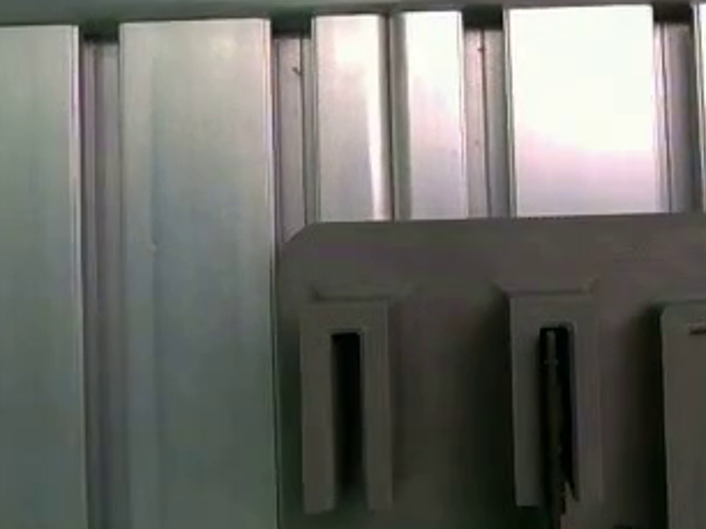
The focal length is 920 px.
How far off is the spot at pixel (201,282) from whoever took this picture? 0.192 metres
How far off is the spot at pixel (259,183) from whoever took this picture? 0.190 metres
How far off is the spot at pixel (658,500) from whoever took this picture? 0.173 metres
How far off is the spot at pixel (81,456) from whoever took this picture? 0.196 metres
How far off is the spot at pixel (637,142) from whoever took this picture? 0.180 metres
